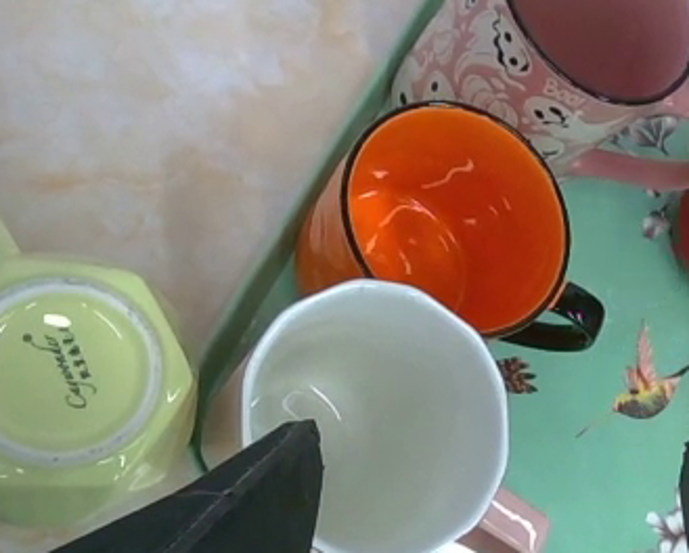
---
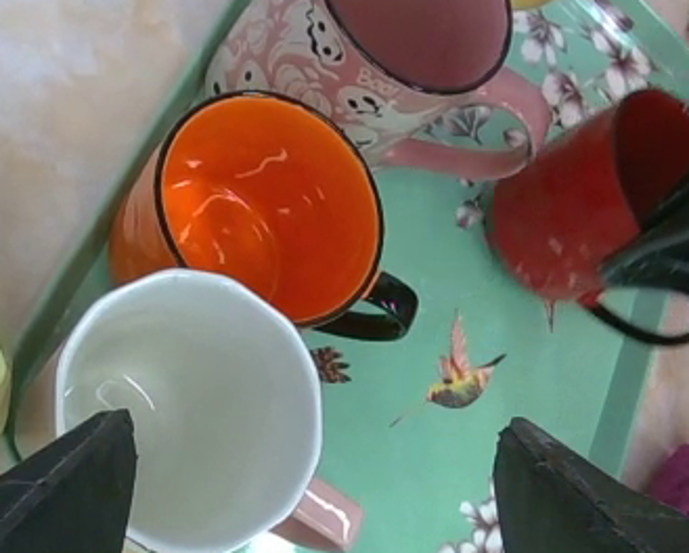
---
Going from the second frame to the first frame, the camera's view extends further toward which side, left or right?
left
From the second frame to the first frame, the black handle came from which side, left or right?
left
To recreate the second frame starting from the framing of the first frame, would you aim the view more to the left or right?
right
